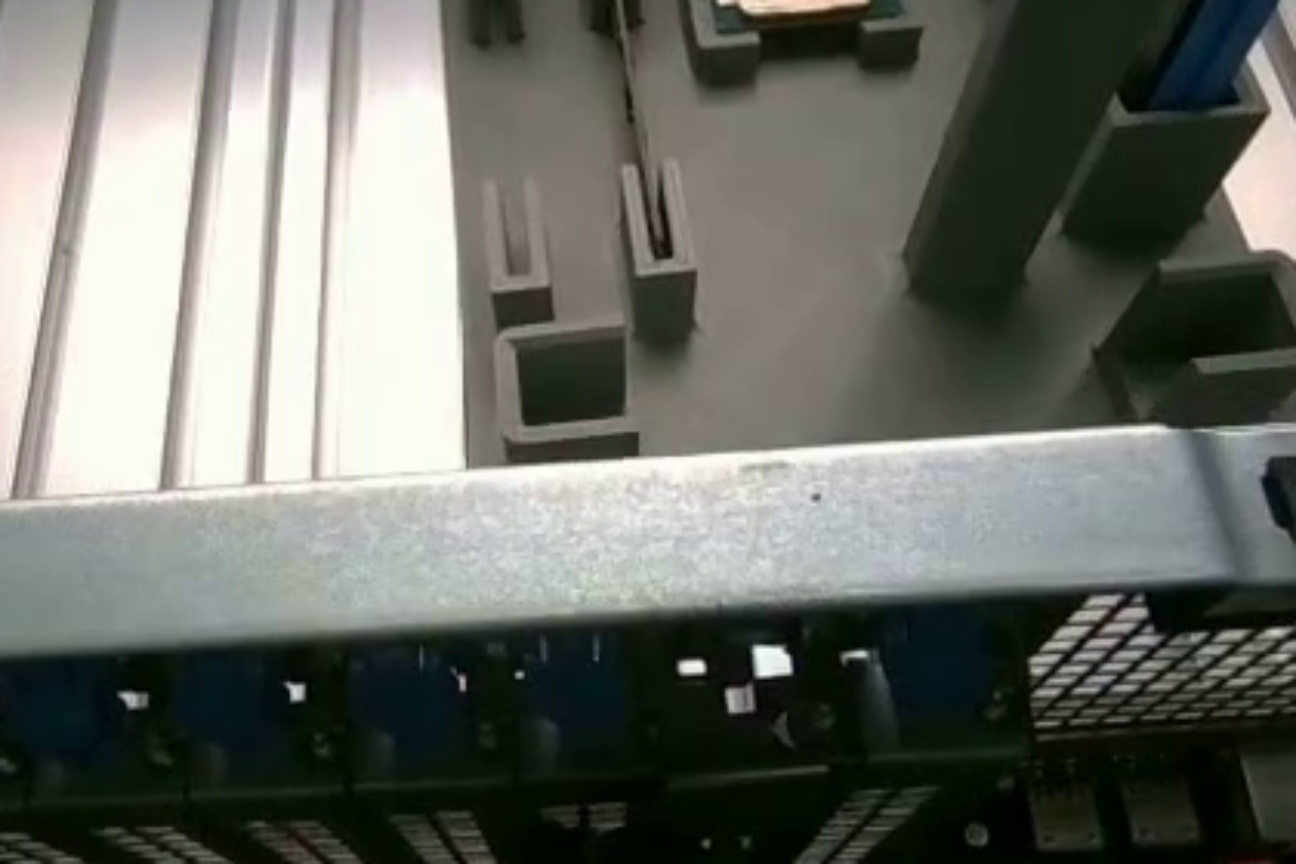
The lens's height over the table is 27 cm.
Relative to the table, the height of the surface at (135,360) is 0 cm.
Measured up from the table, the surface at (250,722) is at 13 cm.
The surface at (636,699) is 12 cm above the table.
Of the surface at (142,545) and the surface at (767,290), the surface at (142,545) is higher.
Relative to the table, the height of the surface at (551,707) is 13 cm.
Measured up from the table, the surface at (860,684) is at 12 cm.
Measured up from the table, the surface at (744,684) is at 12 cm.
